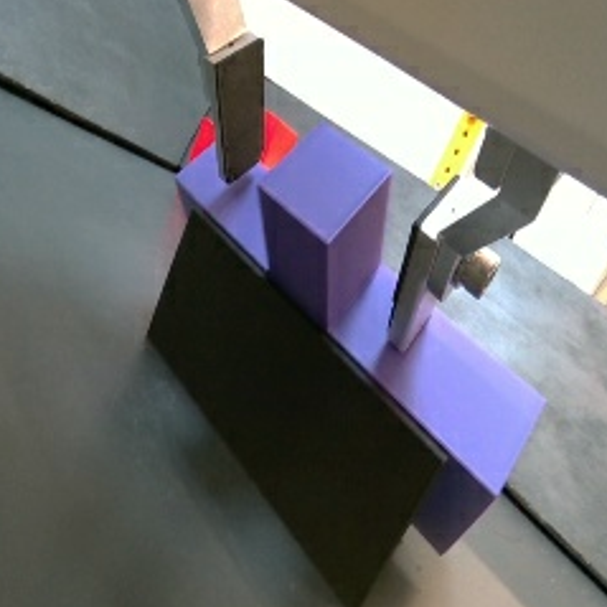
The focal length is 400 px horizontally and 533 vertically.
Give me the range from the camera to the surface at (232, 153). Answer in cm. 15.3cm or so.
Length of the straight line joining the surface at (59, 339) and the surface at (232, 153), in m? roughly 0.081m
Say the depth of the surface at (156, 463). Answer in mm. About 122mm from the camera.
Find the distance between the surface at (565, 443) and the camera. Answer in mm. I'd say 323mm.
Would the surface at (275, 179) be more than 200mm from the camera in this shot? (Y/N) N.
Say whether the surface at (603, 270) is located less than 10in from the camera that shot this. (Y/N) N.
